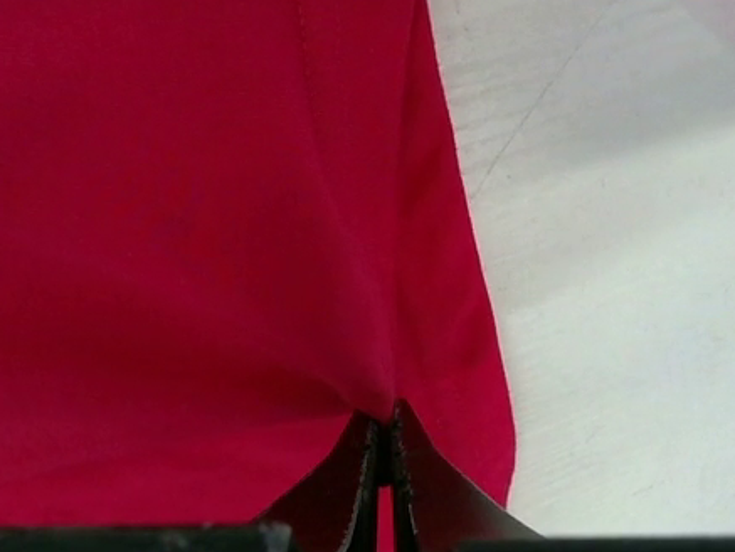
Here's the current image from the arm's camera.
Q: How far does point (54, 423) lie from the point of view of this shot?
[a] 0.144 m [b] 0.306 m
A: [a] 0.144 m
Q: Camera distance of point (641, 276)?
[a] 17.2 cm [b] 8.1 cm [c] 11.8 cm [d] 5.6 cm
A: [a] 17.2 cm
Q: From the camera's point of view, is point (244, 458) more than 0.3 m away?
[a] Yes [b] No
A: [b] No
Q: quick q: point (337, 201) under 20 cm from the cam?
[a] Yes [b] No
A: [a] Yes
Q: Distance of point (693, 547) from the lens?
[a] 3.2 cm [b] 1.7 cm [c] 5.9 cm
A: [a] 3.2 cm
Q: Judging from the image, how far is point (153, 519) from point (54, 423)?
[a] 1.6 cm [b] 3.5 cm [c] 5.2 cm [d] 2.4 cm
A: [b] 3.5 cm
